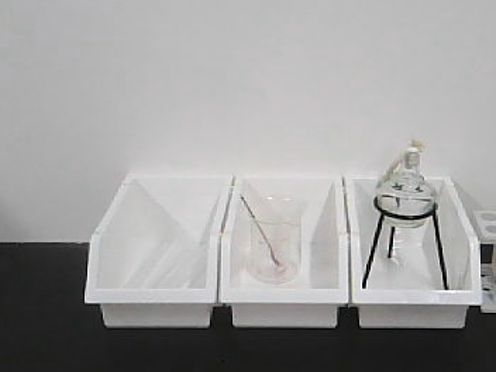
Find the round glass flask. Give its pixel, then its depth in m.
(407, 197), 0.906 m
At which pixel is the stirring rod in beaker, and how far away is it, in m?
(269, 245), 0.988 m
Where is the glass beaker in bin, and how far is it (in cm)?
(275, 217), 101.5 cm
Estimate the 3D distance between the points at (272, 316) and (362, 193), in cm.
24.5
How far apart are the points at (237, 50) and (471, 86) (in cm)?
32.2
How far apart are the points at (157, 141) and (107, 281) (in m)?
0.227
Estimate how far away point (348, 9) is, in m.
0.909
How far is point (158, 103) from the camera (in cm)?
96.1
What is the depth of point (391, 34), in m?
0.921
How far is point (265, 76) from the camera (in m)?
0.948
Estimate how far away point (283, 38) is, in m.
0.927
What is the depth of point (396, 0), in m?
0.902
